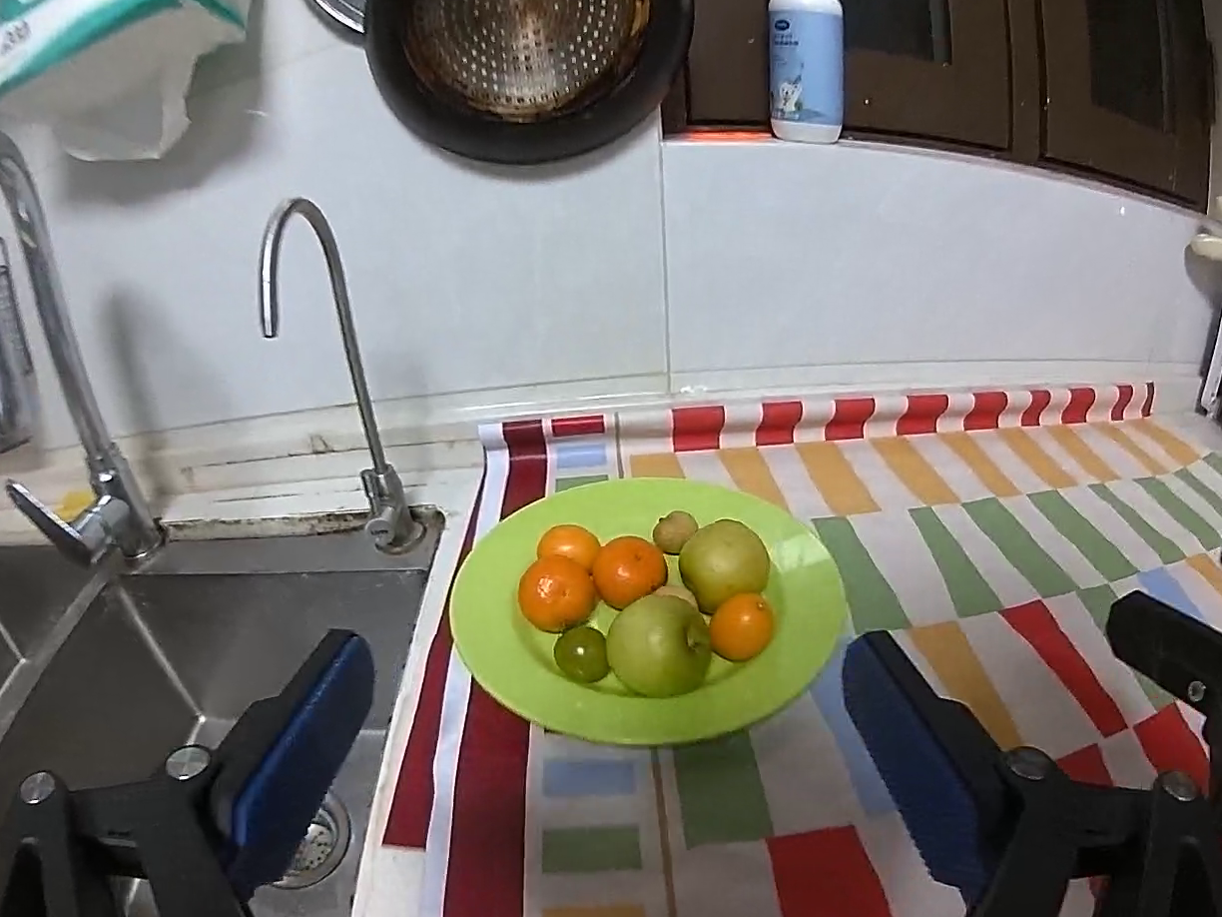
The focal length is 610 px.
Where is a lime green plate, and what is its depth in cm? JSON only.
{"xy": [506, 654], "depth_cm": 30.0}
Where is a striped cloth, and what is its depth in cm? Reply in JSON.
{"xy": [728, 907], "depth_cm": 19.1}
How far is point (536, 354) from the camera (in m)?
0.485
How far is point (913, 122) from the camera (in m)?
0.453
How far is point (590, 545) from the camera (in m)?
0.359
